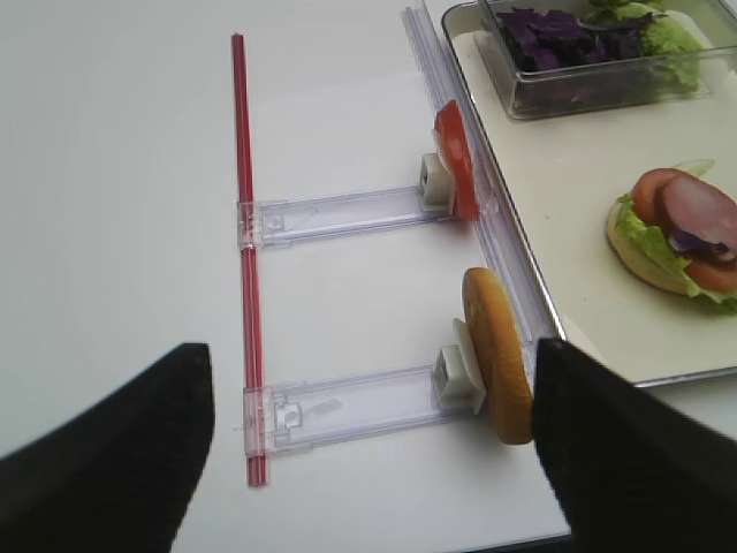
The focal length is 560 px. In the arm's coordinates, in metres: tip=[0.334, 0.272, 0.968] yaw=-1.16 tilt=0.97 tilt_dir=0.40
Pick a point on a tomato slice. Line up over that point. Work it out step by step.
Tomato slice: at (454, 156)
Spot straight below the gripper: (368, 530)
Error right in the picture ≈ 0.057 m
Error up in the picture ≈ 0.208 m
Picture right, in the arm's axes = (cos(yaw), sin(yaw)) = (cos(-1.16), sin(-1.16)) = (0.399, -0.917)
Picture up, in the arm's axes = (-sin(yaw), cos(yaw)) = (0.917, 0.399)
Move = error right * picture right + error up * picture up = 0.057 * (0.399, -0.917) + 0.208 * (0.917, 0.399) = (0.213, 0.031) m
Goal = tip + move = (0.334, 0.272) + (0.213, 0.031) = (0.547, 0.303) m
Length of the move = sqrt(0.213^2 + 0.031^2) = 0.215 m
Lined up already (within 0.02 m)? 0.215 >= 0.02, so no
